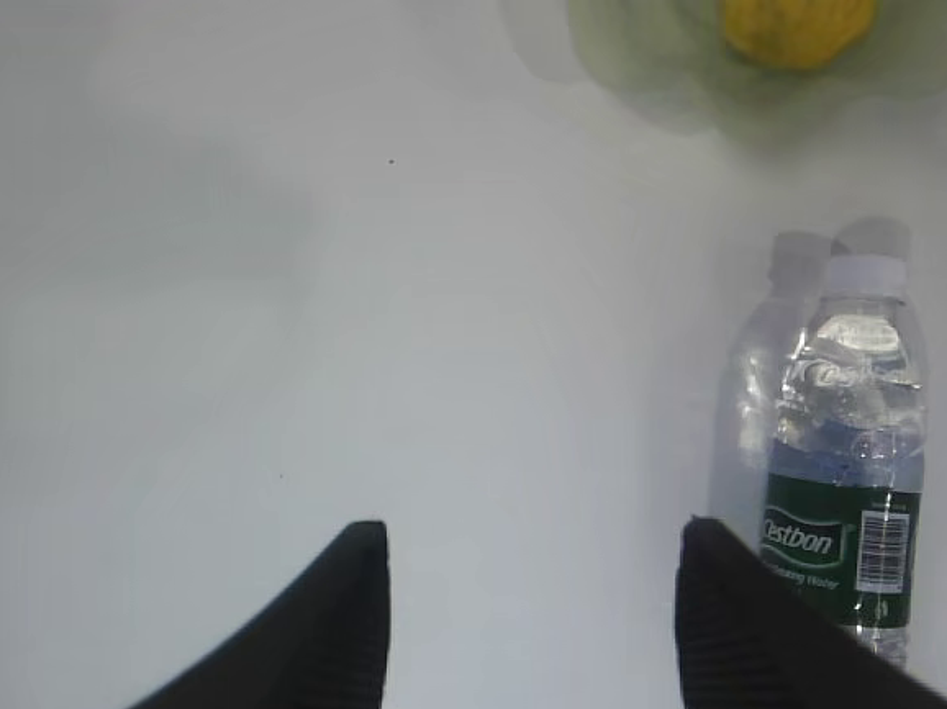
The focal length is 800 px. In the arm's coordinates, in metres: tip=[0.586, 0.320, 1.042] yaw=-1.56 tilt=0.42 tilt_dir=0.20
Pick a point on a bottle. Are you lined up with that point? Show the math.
Bottle: pixel (846, 478)
Where the gripper would land: (570, 458)
Error right in the image ≈ 0.108 m
Error up in the image ≈ -0.001 m
Image right, in the arm's axes = (cos(yaw), sin(yaw)) = (cos(-1.56), sin(-1.56)) = (0.011, -1.000)
Image up, in the arm's axes = (-sin(yaw), cos(yaw)) = (1.000, 0.011)
Move = error right · image right + error up · image up = 0.108 · (0.011, -1.000) + (-0.001) · (1.000, 0.011) = (0.000, -0.108) m
New position = tip + move = (0.586, 0.320) + (0.000, -0.108) = (0.586, 0.212) m
Distance to move = √(0.000² + (-0.108)²) = 0.108 m
Lined up (within 0.02 m)? 0.108 ≥ 0.02, so no
